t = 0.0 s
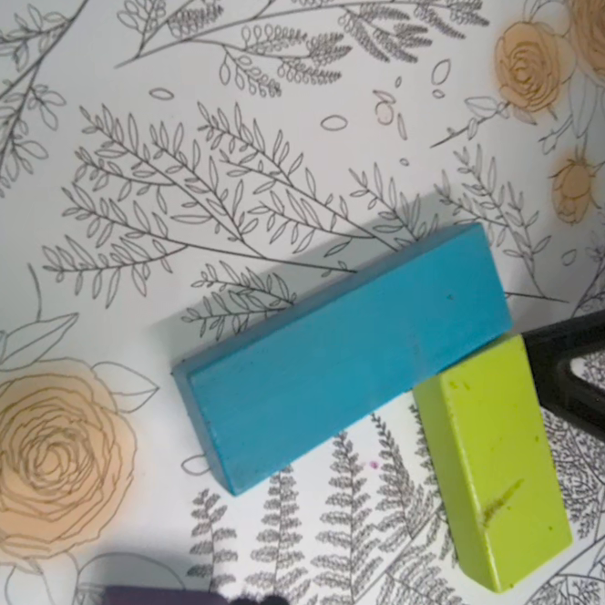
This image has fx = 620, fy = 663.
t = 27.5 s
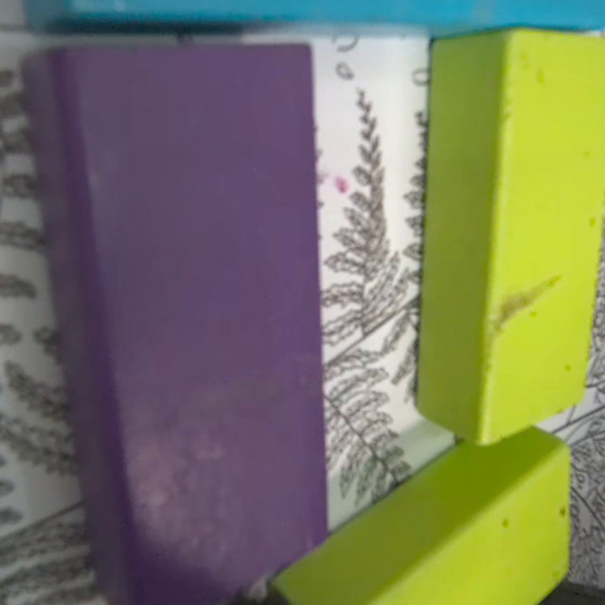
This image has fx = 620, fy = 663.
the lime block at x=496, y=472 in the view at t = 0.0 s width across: 3.3cm.
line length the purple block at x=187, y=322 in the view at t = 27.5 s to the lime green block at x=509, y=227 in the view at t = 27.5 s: 5.4cm.
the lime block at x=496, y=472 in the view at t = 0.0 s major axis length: 6.0cm.
